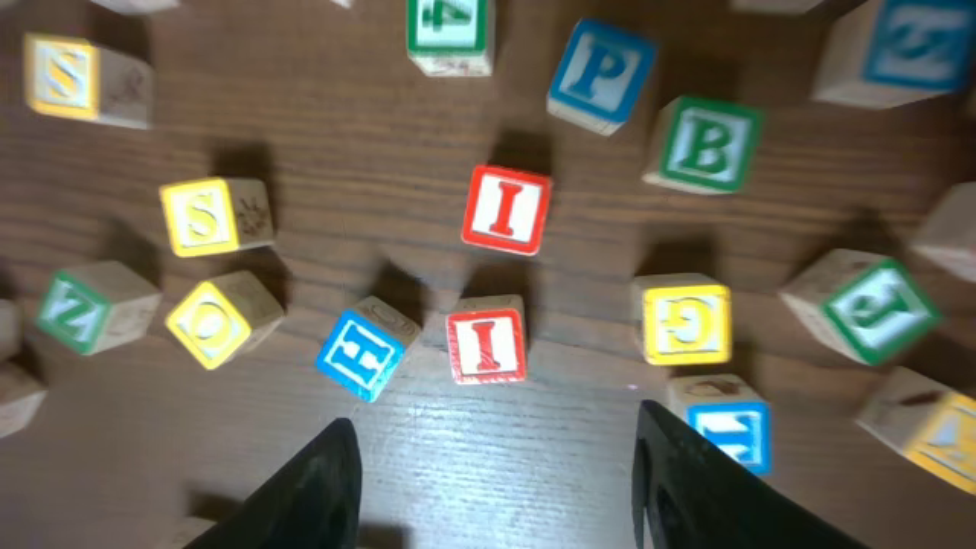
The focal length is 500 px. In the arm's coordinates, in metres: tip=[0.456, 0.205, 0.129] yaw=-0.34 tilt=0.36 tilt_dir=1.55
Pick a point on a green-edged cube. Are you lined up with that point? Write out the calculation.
Green-edged cube: pixel (706, 130)
Spot straight below the gripper: (515, 338)
Gap right in the image ≈ 0.068 m
Gap up in the image ≈ 0.079 m
Image right, in the arm's axes = (cos(yaw), sin(yaw)) = (cos(-0.34), sin(-0.34)) = (0.943, -0.333)
Image up, in the arm's axes = (-sin(yaw), cos(yaw)) = (0.333, 0.943)
Move = gap right * image right + gap up * image up = 0.068 * (0.943, -0.333) + 0.079 * (0.333, 0.943) = (0.090, 0.052) m
Target = tip + move = (0.456, 0.205) + (0.090, 0.052) = (0.546, 0.257) m
Length of the move = sqrt(0.090^2 + 0.052^2) = 0.104 m
Lined up (within 0.02 m)? 0.104 >= 0.02, so no
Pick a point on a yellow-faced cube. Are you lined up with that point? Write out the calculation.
Yellow-faced cube: pixel (215, 208)
Spot straight below the gripper: (515, 338)
Gap right in the image ≈ -0.124 m
Gap up in the image ≈ 0.051 m
Image right, in the arm's axes = (cos(yaw), sin(yaw)) = (cos(-0.34), sin(-0.34)) = (0.943, -0.333)
Image up, in the arm's axes = (-sin(yaw), cos(yaw)) = (0.333, 0.943)
Move = gap right * image right + gap up * image up = -0.124 * (0.943, -0.333) + 0.051 * (0.333, 0.943) = (-0.100, 0.089) m
Target = tip + move = (0.456, 0.205) + (-0.100, 0.089) = (0.356, 0.294) m
Length of the move = sqrt((-0.100)^2 + 0.089^2) = 0.134 m
Lined up (within 0.02 m)? 0.134 >= 0.02, so no
